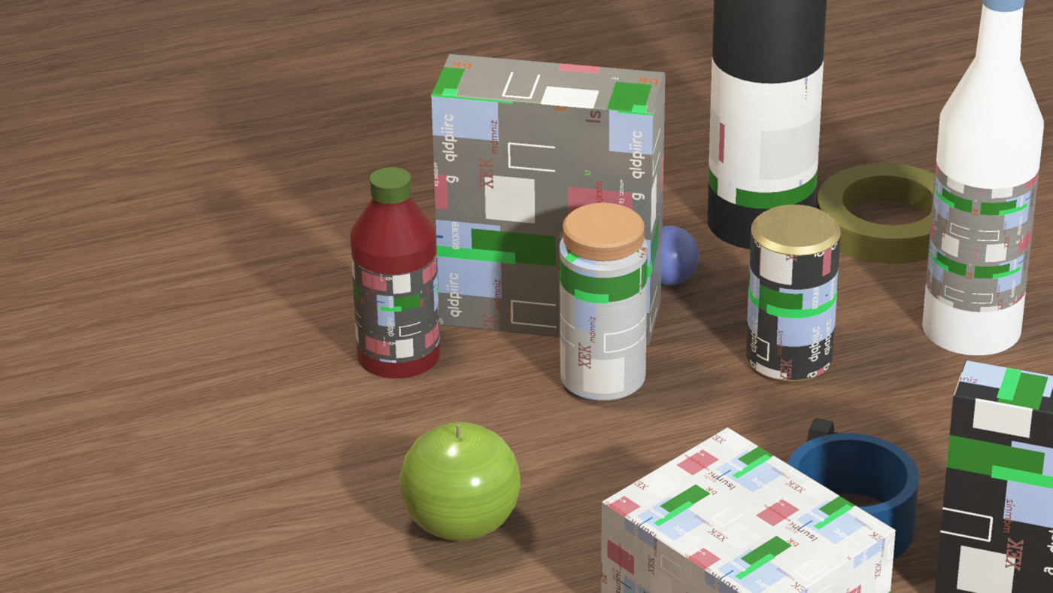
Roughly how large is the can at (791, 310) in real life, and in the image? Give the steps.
Actual span ≈ 13.4 cm
Endpoints: (789, 382), (796, 205)
Apparent span = √((796 - 789)² + (382 - 205)²) = 177 px
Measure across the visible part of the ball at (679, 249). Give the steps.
Actual span ≈ 4.3 cm
Endpoints: (679, 283), (680, 228)
Apparent span = √((680 - 679)² + (283 - 228)²) = 55 px
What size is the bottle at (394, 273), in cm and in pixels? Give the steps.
Actual span ≈ 16.6 cm
Endpoints: (390, 167), (399, 377)
Apparent span = √((399 - 390)² + (377 - 167)²) = 210 px
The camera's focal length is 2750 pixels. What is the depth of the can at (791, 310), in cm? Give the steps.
Distance = focal length · actual span / apparent span = 2750 · 13.4 / 177 = 208.2 cm
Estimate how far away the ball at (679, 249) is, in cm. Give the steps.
Distance = focal length · actual span / apparent span = 2750 · 4.3 / 55 = 215.0 cm
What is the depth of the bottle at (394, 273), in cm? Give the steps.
Distance = focal length · actual span / apparent span = 2750 · 16.6 / 210 = 217.4 cm
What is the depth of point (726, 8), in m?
2.13
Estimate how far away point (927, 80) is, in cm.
245.3
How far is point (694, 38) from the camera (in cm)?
252.2
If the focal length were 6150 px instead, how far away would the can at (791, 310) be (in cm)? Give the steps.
Distance = focal length · actual span / apparent span = 6150 · 13.4 / 177 = 465.6 cm
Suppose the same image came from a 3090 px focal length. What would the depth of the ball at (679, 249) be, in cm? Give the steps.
Distance = focal length · actual span / apparent span = 3090 · 4.3 / 55 = 241.6 cm
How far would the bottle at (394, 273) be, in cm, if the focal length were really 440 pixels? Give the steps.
Distance = focal length · actual span / apparent span = 440 · 16.6 / 210 = 34.8 cm
